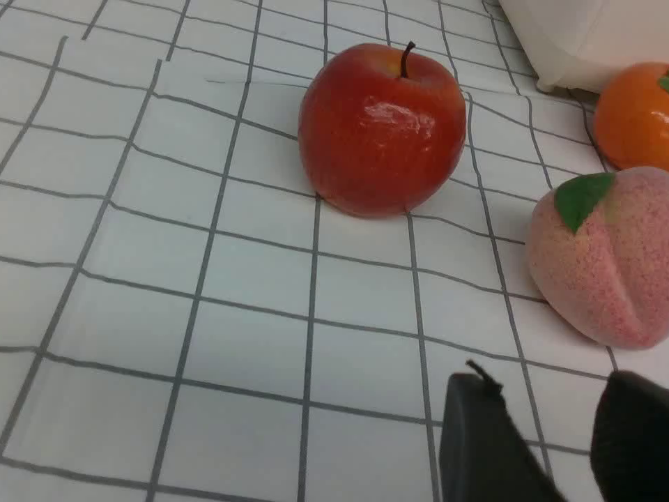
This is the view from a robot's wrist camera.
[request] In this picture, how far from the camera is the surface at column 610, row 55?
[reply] 42.5 cm.
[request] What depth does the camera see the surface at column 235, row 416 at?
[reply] 21.6 cm.
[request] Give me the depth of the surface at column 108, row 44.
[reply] 35.2 cm.
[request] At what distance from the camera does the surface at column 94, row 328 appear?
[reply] 22.3 cm.
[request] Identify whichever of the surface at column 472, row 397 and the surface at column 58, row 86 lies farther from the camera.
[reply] The surface at column 58, row 86.
